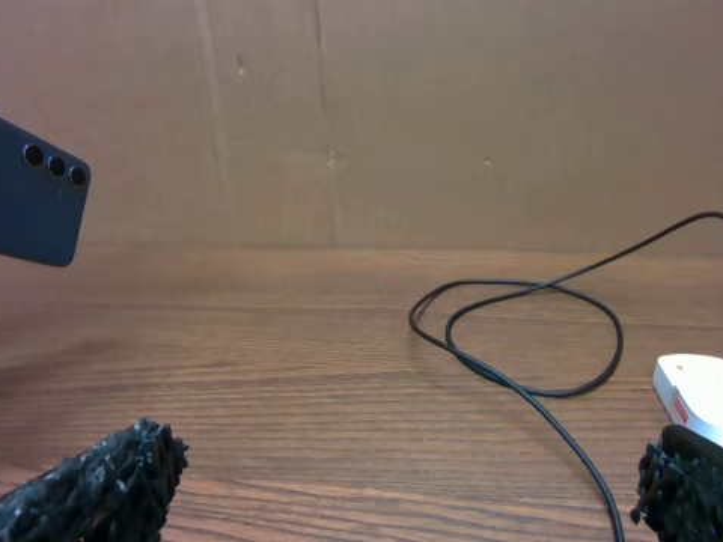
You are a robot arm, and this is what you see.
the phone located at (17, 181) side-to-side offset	left 9in
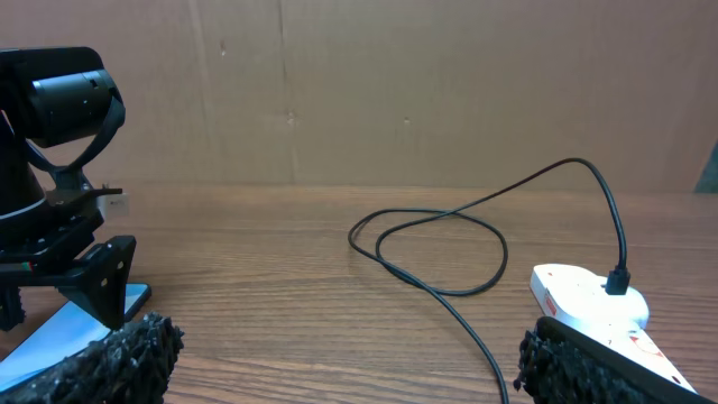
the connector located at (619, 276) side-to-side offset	right 8in
